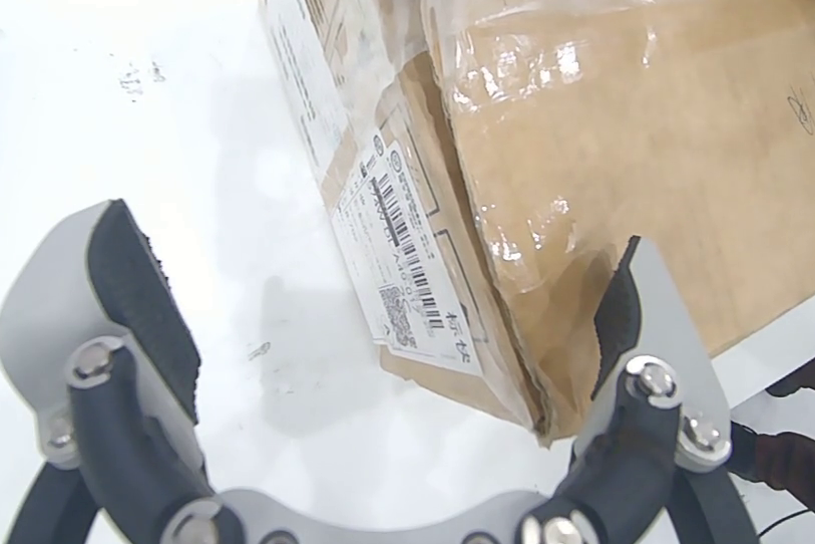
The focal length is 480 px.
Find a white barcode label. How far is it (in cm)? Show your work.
Position in the image: (403, 284)
Edges: (356, 164), (435, 364)
Apparent size = sqrt((435 - 356)^2 + (364 - 164)^2) = 215 px
Actual size ≈ 8.3 cm
Distance = focal length * actual size / apparent size = 480 * 8.3 / 215 = 18.5 cm
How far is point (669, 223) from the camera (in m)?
0.14
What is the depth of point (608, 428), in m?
0.07
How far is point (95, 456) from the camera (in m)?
0.07
